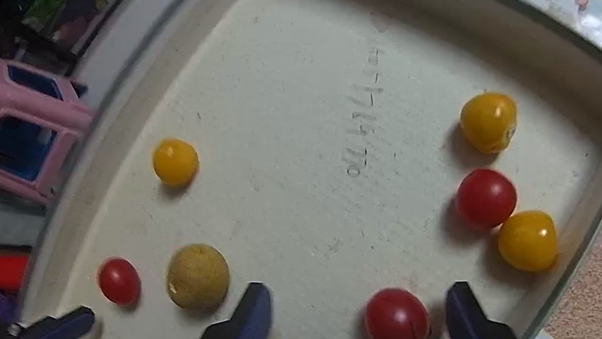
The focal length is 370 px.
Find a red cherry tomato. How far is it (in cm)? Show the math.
Position in the image: (484, 195)
Edge pixels: (464, 220), (505, 178)
Size in the image = sqrt((505 - 464)**2 + (220 - 178)**2) = 59 px
True size ~ 2.0 cm
Depth = focal length * true size / size in the image = 370 * 2.0 / 59 = 12.5 cm
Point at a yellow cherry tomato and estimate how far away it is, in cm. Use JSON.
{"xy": [487, 119], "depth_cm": 12.1}
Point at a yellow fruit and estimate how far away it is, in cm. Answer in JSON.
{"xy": [174, 158], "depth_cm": 15.0}
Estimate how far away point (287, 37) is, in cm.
16.8
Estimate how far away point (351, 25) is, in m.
0.16
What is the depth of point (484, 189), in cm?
11.8
